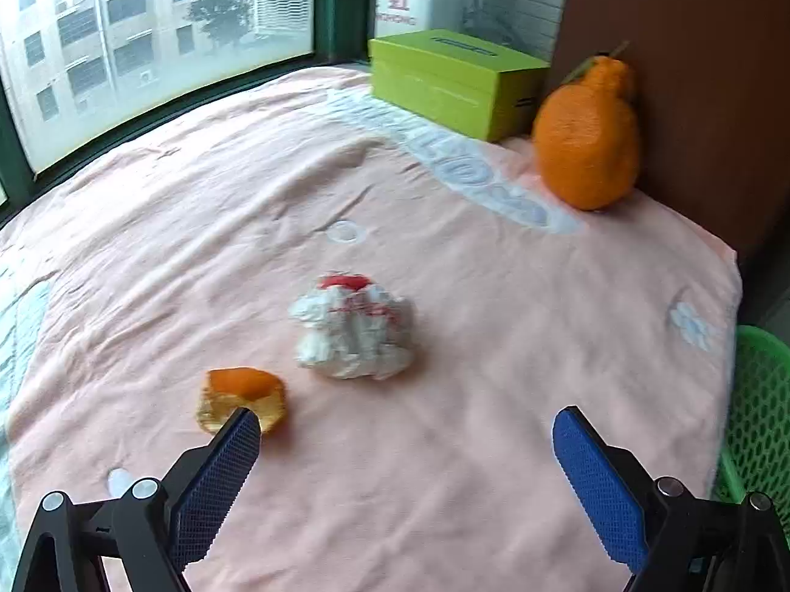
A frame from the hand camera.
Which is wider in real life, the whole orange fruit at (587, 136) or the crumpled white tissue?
The whole orange fruit.
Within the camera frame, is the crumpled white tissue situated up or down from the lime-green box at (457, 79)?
Down.
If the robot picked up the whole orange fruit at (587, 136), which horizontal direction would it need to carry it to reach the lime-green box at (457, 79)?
Left.
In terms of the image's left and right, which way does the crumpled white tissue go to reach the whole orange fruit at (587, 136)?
Right.
